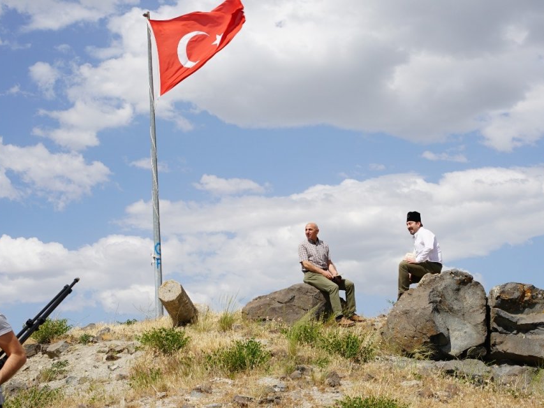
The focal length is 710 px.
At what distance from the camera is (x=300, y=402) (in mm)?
9740

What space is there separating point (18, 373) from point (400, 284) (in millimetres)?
7841

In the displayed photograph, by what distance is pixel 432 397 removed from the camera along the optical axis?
1032cm

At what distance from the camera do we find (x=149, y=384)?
11.3 metres

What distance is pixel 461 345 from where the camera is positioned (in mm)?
12943

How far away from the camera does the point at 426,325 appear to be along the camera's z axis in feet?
42.1

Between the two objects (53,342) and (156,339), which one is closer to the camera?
(156,339)

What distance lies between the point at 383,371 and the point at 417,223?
3.64m

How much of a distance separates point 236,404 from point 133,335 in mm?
6310

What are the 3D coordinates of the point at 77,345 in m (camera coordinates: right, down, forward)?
(-4.14, 3.02, 15.18)

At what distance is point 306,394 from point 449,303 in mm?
4317

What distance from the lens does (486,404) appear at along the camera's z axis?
1025 centimetres

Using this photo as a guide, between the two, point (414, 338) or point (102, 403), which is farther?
point (414, 338)

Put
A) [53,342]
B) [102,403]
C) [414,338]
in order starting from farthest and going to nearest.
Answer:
[53,342], [414,338], [102,403]

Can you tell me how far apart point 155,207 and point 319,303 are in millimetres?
4910

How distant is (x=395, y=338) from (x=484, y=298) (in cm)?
188

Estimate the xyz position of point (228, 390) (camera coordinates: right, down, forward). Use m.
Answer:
(-0.63, 2.72, 10.39)

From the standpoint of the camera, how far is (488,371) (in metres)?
12.5

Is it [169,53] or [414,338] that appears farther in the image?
[169,53]

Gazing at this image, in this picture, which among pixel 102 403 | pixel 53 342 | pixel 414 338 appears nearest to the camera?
pixel 102 403

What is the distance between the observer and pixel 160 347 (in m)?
13.1

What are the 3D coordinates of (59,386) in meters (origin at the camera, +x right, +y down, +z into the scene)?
(-3.82, 3.28, 12.83)

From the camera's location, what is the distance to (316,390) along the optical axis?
34.1 feet
